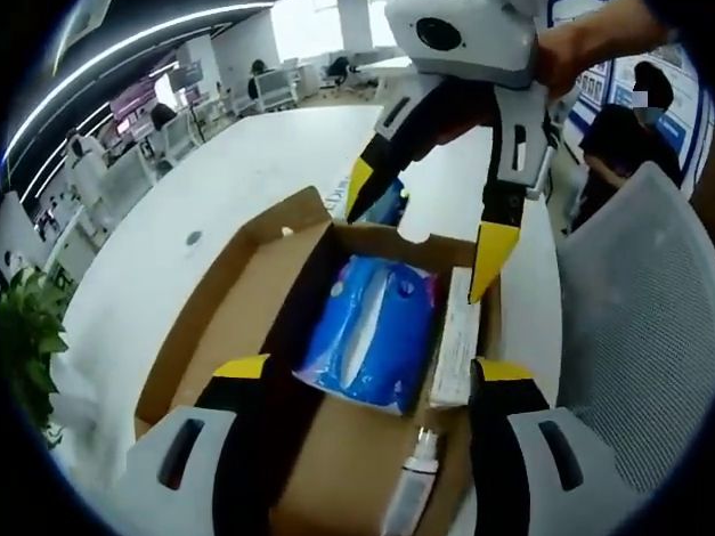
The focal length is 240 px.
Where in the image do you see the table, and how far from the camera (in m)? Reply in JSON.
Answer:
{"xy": [220, 187], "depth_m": 0.489}

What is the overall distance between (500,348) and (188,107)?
3.98 m

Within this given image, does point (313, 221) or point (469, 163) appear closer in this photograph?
point (313, 221)

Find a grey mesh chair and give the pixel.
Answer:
[643,336]

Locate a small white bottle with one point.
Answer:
(415, 486)

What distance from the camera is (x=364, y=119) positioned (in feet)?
2.02

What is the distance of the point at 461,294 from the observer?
0.612 ft

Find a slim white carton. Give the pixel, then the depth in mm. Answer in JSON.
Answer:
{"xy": [455, 336], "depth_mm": 167}

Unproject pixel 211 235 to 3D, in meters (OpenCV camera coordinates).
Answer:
(-0.268, -0.057, 0.382)

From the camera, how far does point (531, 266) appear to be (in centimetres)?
25.9

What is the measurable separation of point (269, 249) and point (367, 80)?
4.44m

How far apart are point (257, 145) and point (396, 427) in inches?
29.40

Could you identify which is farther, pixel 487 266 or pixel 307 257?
pixel 307 257

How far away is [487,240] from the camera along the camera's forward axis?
0.11 metres

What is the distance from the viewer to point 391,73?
5.370 feet

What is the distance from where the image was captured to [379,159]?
150mm

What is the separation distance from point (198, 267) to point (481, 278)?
39.6cm

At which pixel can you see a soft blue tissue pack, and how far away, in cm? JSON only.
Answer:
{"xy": [374, 325], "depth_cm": 18.7}

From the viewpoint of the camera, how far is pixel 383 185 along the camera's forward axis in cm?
16.3

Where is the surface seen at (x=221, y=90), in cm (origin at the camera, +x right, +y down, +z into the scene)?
(-199.3, -250.6, 235.6)

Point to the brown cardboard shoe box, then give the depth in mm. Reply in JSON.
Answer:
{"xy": [261, 300], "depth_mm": 201}

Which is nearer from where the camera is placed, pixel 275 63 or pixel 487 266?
pixel 487 266

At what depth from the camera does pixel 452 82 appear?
0.11 m
